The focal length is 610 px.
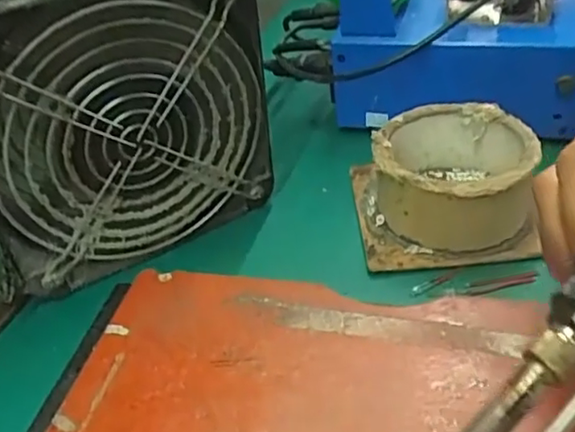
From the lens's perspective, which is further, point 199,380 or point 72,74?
point 72,74

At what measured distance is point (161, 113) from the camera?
0.305m

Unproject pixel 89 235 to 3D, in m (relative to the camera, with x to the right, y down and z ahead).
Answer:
(-0.101, 0.010, 0.319)

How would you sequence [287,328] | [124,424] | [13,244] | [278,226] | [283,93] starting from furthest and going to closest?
[283,93], [278,226], [13,244], [287,328], [124,424]

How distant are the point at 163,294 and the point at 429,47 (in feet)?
0.727

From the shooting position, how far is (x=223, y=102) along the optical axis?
12.61 inches

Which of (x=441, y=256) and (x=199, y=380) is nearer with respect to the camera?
(x=199, y=380)

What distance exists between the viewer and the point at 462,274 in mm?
317

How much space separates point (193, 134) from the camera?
0.321 metres

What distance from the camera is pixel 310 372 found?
0.776 feet

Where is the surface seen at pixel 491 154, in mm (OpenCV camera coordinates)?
(122, -37, 362)

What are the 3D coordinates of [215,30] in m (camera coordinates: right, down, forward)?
(-0.034, -0.088, 0.294)

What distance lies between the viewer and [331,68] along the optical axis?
40.8cm

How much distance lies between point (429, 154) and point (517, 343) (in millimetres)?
171

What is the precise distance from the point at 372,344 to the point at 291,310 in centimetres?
3.9

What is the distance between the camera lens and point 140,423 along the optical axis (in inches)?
8.94

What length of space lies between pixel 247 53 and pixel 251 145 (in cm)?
5.4

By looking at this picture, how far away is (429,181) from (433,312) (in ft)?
0.254

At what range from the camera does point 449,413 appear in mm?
215

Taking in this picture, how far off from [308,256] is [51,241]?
0.445 ft

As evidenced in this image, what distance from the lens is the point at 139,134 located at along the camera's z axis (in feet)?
1.000

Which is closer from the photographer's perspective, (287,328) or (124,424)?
(124,424)

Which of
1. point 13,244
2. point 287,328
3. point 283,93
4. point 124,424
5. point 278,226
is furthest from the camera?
point 283,93
